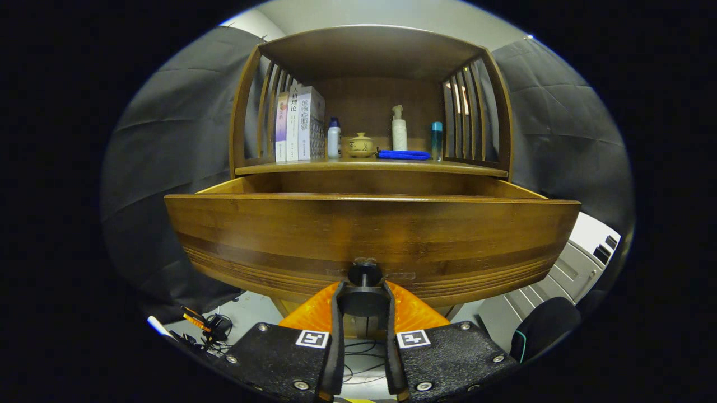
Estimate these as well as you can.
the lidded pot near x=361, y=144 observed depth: 47 centimeters
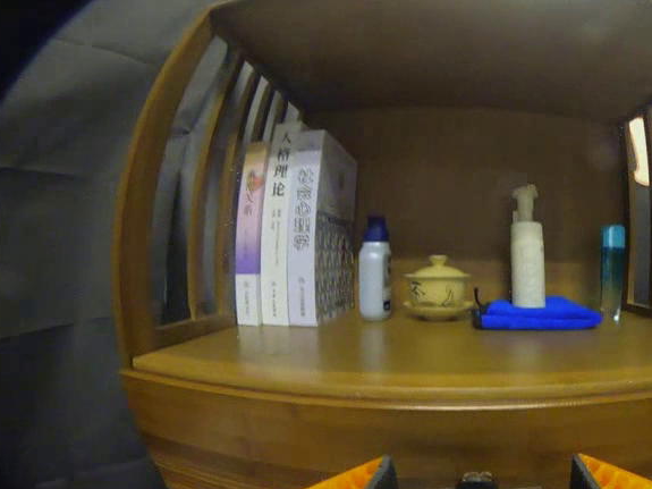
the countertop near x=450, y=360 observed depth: 24 centimeters
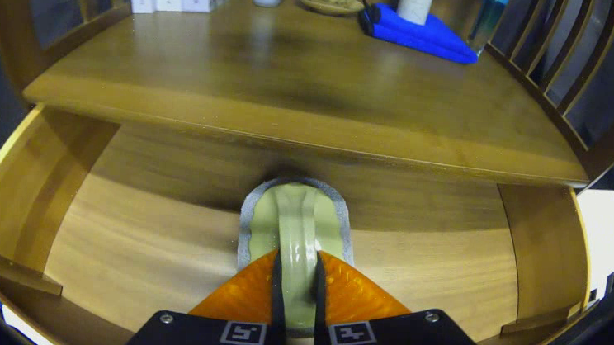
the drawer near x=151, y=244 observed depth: 19 centimeters
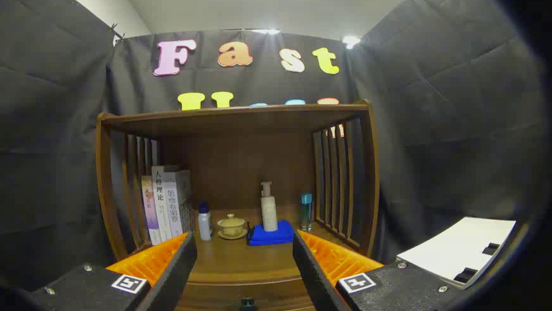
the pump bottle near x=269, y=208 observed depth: 60 centimeters
